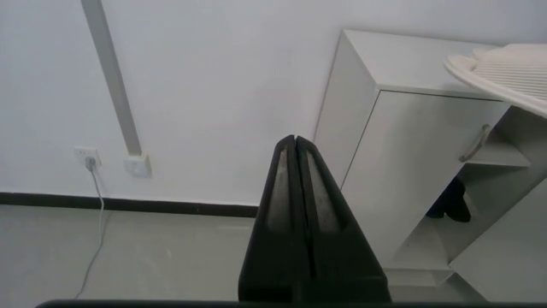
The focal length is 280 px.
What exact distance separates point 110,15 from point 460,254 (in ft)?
3.31

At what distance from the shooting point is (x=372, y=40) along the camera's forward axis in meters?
0.53

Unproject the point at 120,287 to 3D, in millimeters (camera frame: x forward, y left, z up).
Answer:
(783, 425, -367)

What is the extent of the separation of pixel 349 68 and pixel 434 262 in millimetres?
650

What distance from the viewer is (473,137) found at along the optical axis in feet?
1.50

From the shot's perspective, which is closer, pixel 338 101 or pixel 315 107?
pixel 338 101

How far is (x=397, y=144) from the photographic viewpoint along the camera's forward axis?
0.45 m

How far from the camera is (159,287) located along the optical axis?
0.79 m

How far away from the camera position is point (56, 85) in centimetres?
64.2

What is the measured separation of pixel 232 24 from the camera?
1.846 feet

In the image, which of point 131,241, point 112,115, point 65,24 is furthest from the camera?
point 131,241

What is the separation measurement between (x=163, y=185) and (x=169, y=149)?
0.15 meters

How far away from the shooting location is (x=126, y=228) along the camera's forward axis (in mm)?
898

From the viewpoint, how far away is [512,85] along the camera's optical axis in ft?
0.79

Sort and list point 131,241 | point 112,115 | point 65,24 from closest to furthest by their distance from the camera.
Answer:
point 65,24 < point 112,115 < point 131,241

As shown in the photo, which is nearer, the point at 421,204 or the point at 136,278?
the point at 421,204

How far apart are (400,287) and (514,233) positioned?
36.2 centimetres

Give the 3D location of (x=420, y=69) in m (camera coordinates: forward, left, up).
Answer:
(0.435, -0.229, 0.133)

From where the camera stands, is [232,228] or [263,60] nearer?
[263,60]

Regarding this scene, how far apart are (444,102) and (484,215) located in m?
0.47

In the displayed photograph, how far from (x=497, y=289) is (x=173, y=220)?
3.051ft

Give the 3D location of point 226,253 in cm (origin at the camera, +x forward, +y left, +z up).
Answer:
(87.4, 14.1, -30.3)

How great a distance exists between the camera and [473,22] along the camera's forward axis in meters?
0.58
